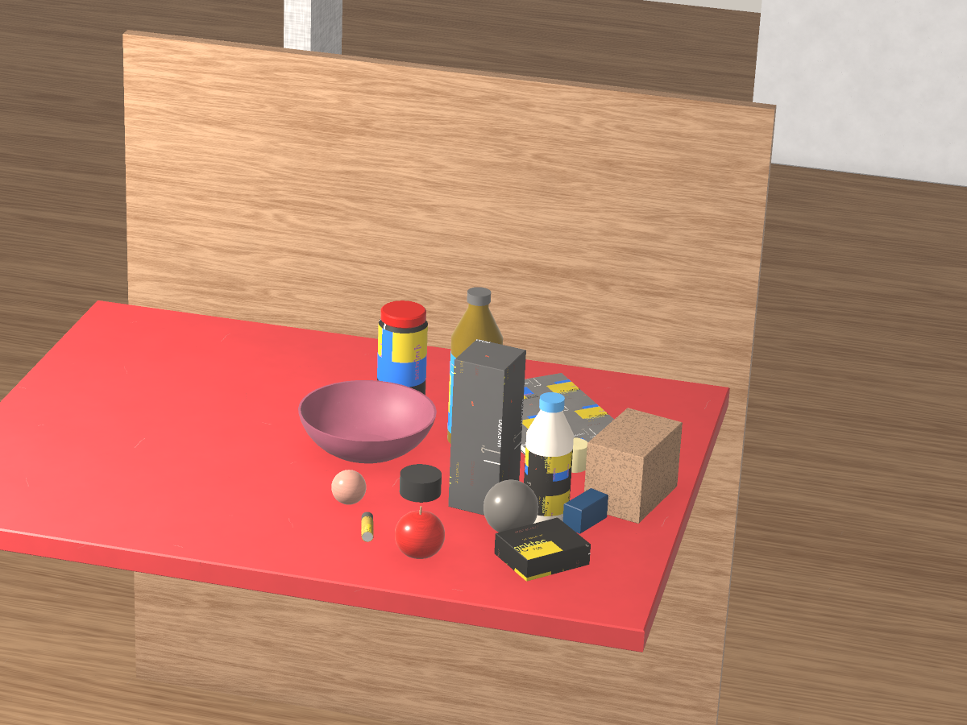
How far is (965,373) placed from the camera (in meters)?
5.264

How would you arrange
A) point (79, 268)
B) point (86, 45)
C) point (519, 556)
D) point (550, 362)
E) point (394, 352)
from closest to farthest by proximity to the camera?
point (519, 556) < point (394, 352) < point (550, 362) < point (79, 268) < point (86, 45)

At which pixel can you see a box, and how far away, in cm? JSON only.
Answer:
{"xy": [634, 462], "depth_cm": 305.7}

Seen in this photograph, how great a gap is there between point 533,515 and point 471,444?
118 millimetres

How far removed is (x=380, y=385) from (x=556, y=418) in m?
0.349

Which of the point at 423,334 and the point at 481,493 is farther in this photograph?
the point at 423,334

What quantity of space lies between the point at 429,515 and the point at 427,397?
31.1 centimetres

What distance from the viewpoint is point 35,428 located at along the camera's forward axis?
3.251 metres

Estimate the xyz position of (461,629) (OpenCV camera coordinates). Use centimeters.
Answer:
(-3.4, 41.3, 389.2)

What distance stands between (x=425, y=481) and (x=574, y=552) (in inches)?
9.39

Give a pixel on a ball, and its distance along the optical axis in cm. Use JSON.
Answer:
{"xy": [348, 486], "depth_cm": 307.6}

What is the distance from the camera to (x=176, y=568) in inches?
117.08

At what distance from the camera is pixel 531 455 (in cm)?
304.0

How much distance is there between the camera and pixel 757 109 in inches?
135.29

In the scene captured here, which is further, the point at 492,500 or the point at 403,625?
the point at 403,625

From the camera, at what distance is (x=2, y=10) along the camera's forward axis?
722.7 cm

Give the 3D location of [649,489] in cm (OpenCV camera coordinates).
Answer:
(20.3, 15.6, 309.1)

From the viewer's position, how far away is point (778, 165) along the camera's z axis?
20.804ft

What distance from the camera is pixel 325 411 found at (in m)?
3.268
